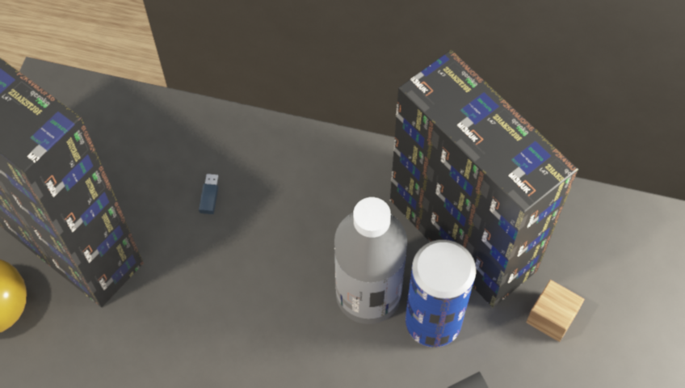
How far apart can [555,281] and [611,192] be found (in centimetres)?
11.6

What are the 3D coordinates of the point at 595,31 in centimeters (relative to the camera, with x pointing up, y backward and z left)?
(20.0, -132.9, -31.1)

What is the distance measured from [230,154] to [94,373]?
0.258m

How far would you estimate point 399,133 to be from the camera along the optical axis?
0.956 meters

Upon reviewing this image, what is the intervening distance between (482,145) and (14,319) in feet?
1.516

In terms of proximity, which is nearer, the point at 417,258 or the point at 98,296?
the point at 417,258

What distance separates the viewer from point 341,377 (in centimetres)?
100.2

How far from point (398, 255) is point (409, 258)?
0.139 meters

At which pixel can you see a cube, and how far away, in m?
(554,310), 0.993 m

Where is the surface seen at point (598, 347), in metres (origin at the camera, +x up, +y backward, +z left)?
(-0.144, -1.014, -0.240)

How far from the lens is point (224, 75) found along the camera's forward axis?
1.648 m

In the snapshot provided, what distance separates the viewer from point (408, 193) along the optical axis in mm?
1029

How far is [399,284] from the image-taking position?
976 millimetres

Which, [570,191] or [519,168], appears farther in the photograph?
[570,191]

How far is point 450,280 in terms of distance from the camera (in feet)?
2.956

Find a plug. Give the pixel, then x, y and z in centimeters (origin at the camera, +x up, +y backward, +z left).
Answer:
(209, 195), at (-0.1, -107.8, 13.3)

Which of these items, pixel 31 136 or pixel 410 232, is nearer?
pixel 31 136

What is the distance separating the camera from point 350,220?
0.917m

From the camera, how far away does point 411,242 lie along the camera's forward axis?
41.86 inches
